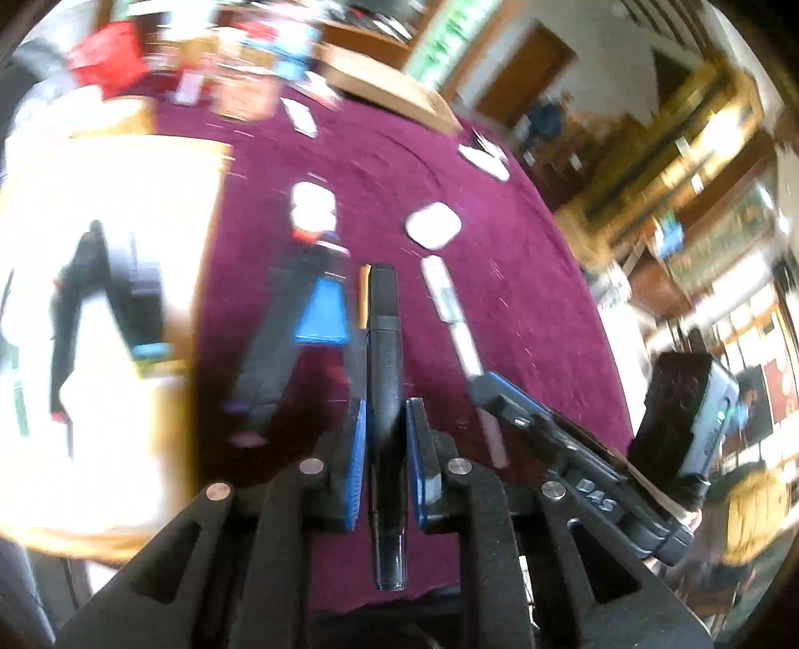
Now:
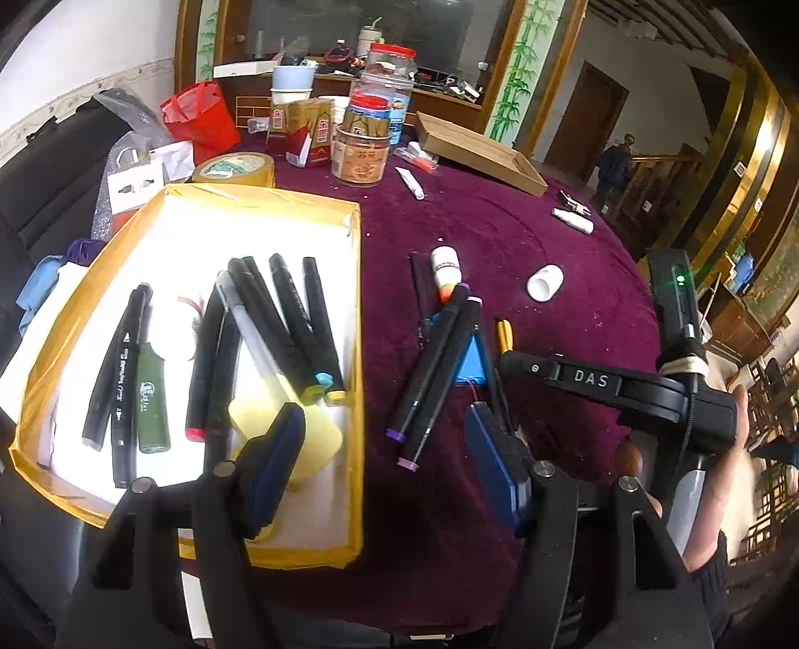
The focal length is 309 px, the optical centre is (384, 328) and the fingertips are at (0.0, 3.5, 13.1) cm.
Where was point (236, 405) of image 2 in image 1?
[71, 382]
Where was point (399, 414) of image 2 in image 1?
[236, 380]
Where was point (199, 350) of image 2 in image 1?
[57, 329]
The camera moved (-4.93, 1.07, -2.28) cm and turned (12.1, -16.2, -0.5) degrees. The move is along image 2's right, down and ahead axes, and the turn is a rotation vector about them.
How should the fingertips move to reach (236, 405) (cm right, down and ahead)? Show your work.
In image 1: (71, 382)
Lens distortion: too large to triangulate
Depth by eye ≈ 15.5 cm
Right of the camera ≈ -8.3 cm
Down from the camera ≈ 4.3 cm
From the fingertips = (right, down, depth) − fingertips = (-8.3, 4.3, 15.5) − (0.0, 3.5, 13.1) = (-8.3, 0.8, 2.4) cm
Between the fingers? no
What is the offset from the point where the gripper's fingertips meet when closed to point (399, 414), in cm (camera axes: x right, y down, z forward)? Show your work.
In image 1: (236, 380)
Lens distortion: too large to triangulate
Depth by eye ≈ 19.9 cm
Right of the camera ≈ 1.0 cm
Down from the camera ≈ 5.7 cm
From the fingertips = (right, down, depth) − fingertips = (1.0, 5.7, 19.9) − (0.0, 3.5, 13.1) = (1.0, 2.2, 6.8) cm
Between the fingers? no
